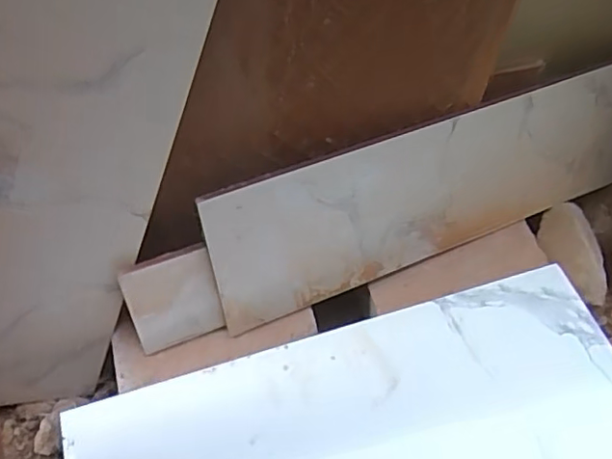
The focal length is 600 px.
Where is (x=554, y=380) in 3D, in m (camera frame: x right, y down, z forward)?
(0.220, 0.133, 0.531)

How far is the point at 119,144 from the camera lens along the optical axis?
0.416 meters

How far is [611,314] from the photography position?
673mm

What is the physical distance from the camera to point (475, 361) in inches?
21.28

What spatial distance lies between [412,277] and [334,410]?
17.5cm

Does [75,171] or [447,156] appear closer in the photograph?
[75,171]

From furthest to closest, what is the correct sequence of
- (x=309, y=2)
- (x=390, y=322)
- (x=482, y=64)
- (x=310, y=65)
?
(x=390, y=322), (x=482, y=64), (x=310, y=65), (x=309, y=2)

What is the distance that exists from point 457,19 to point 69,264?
0.362m

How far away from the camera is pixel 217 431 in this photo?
20.14 inches

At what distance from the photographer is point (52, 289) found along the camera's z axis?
19.04 inches

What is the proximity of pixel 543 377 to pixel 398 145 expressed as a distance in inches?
9.56

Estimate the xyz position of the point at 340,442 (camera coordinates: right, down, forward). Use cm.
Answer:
(3.0, 18.2, 50.9)

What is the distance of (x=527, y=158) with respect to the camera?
0.606 meters

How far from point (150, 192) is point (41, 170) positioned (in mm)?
83

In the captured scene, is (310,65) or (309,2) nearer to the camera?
(309,2)

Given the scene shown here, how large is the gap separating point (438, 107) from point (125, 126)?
0.906 ft

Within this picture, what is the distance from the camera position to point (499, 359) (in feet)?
1.783

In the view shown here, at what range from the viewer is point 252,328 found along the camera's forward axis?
1.885 feet

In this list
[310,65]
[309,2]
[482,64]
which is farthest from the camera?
[482,64]

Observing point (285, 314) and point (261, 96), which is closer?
point (261, 96)

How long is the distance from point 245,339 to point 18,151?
278 mm

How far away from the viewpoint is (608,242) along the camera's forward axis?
0.693m

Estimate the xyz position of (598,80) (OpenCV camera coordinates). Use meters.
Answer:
(0.285, -0.145, 0.587)
